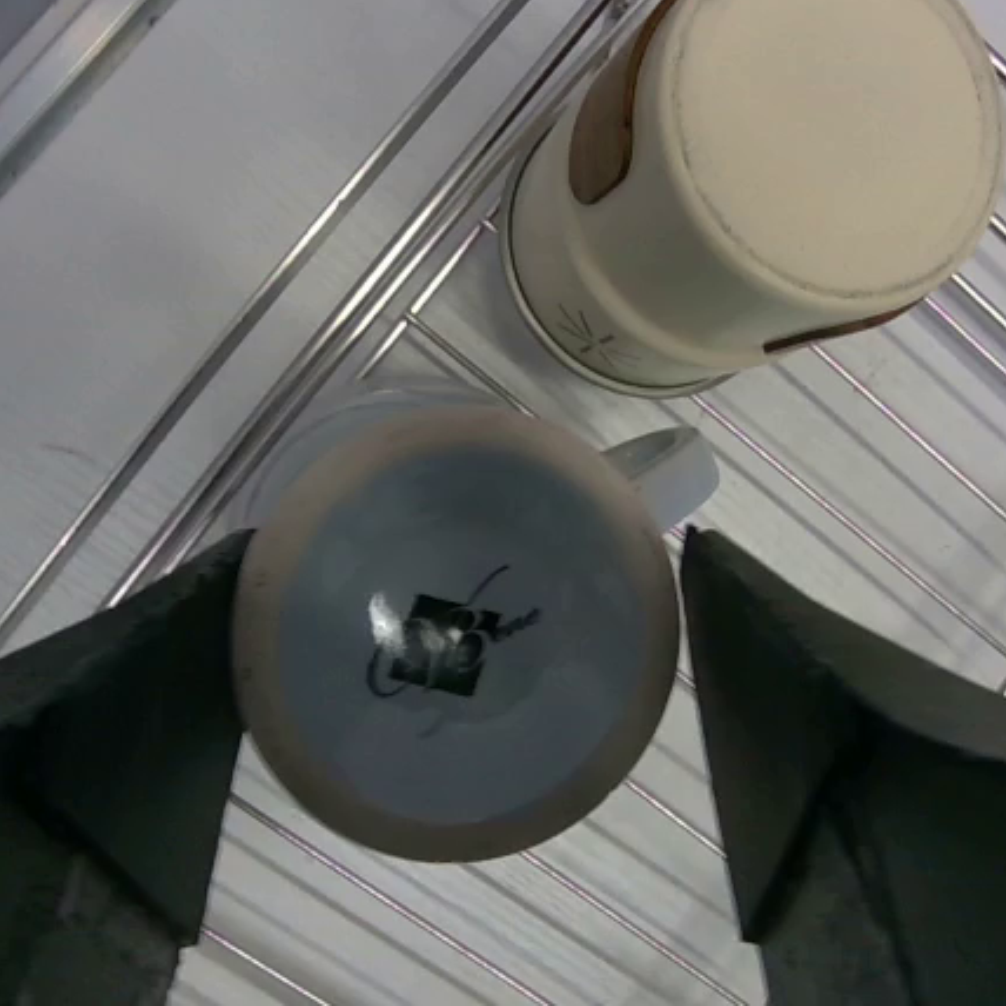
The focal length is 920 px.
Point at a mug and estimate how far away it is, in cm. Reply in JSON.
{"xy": [774, 170], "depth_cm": 14.5}
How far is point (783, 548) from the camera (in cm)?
27.0
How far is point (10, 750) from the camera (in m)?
0.072
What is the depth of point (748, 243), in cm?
14.4
